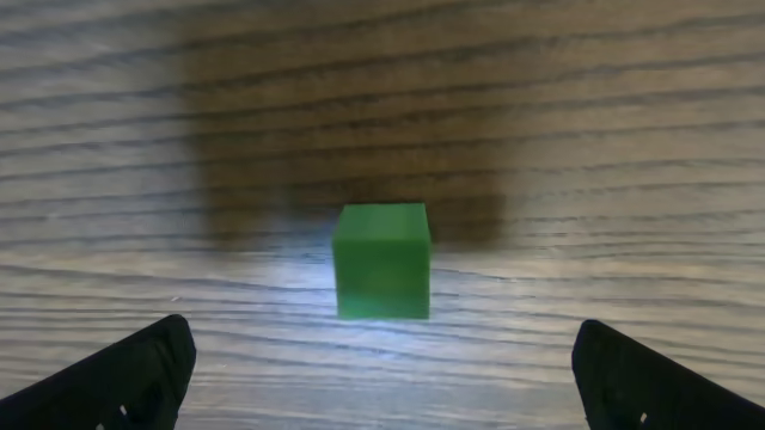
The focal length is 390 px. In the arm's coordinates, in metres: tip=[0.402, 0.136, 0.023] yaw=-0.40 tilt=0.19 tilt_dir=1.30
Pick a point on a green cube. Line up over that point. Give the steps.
Green cube: at (380, 239)
Going straight down, the gripper lands at: (383, 317)
Gap right in the picture ≈ -0.001 m
Gap up in the picture ≈ 0.023 m
Picture right, in the arm's axes = (cos(yaw), sin(yaw)) = (cos(-0.40), sin(-0.40)) = (0.921, -0.389)
Picture up, in the arm's axes = (-sin(yaw), cos(yaw)) = (0.389, 0.921)
Move = gap right × picture right + gap up × picture up = -0.001 × (0.921, -0.389) + 0.023 × (0.389, 0.921) = (0.008, 0.022) m
Target = tip + move = (0.402, 0.136) + (0.008, 0.022) = (0.410, 0.158) m
Distance to move = √(0.008² + 0.022²) = 0.023 m
Lined up before moving (within 0.02 m)? 0.023 ≥ 0.02, so no
